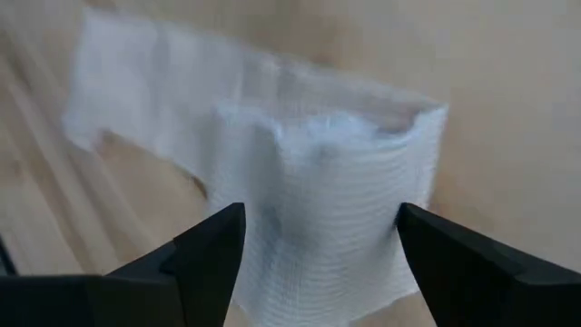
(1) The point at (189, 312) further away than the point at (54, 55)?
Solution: No
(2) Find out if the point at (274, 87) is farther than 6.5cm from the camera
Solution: Yes
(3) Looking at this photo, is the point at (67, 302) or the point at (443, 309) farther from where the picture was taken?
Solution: The point at (443, 309)
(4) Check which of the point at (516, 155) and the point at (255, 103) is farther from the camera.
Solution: The point at (255, 103)
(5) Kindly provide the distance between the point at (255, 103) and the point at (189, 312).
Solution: About 11.1cm
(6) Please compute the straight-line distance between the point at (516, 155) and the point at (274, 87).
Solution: About 10.7cm
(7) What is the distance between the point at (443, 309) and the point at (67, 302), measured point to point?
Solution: About 8.4cm
